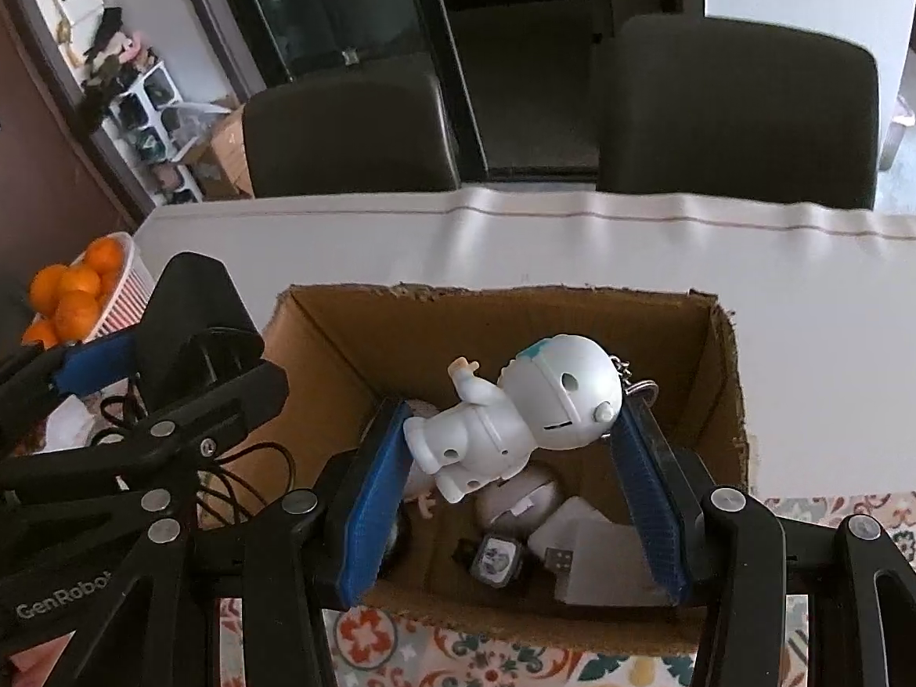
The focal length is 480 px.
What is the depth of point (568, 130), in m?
1.813
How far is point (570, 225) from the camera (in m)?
0.464
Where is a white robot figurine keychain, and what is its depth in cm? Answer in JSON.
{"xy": [557, 396], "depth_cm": 10.0}
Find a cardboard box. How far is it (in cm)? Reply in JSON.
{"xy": [348, 347], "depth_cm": 29.8}
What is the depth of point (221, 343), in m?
0.126
